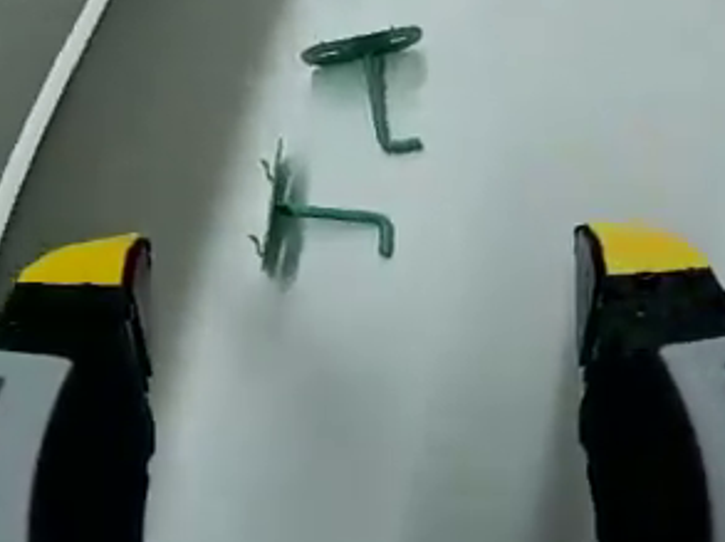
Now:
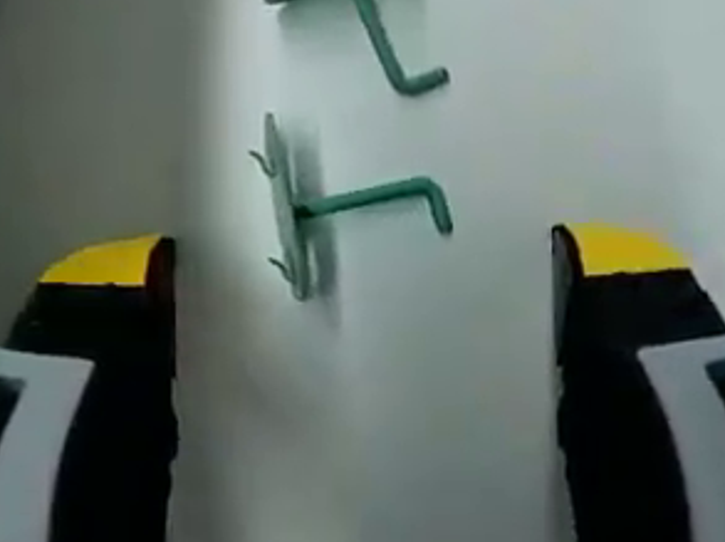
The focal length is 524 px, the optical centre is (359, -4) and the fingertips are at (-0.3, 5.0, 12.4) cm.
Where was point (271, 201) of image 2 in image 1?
[266, 202]
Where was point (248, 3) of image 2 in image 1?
[290, 63]
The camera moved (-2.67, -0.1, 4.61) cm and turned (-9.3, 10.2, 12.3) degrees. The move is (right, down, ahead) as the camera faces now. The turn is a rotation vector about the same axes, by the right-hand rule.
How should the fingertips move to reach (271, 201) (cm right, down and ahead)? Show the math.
Same point in image 1: (266, 202)
Lens distortion: too large to triangulate
Estimated depth ≈ 12.5 cm
Right of the camera ≈ -2.2 cm
Down from the camera ≈ 5.2 cm
Offset = (right, down, depth) - fingertips = (-2.2, 5.2, 12.5) - (-0.3, 5.0, 12.4) = (-1.9, 0.2, 0.1) cm
Between the fingers? yes
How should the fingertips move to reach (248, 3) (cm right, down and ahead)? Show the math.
Same point in image 1: (290, 63)
Lens distortion: small
With the camera's turn undone = (290, 63) rotated by (9.3, -10.2, -12.3) degrees = (201, 3)
Disparity in x = 201 - 248 = -47 px
Pixels from centre = 201 - 359 = -158 px
Depth = (focal length * move right - pixels from centre * move ahead) / disparity = (524 * (-2.67) - (-158) * 4.61) / (-47) = (-1399.08 - (-728.38)) / (-47) = -670.7 / (-47) = 14.3 cm
Right of the camera = (x - centre x) * depth / focal length = (248 - 359) * 14.3 / 524 = -3.0 cm
Down from the camera = (y - centre y) * depth / focal length = (3 - (-4)) * 14.3 / 524 = 0.2 cm
Offset = (right, down, depth) - fingertips = (-3.0, 0.2, 14.3) - (-0.3, 5.0, 12.4) = (-2.7, -4.8, 1.9) cm
Between the fingers? no
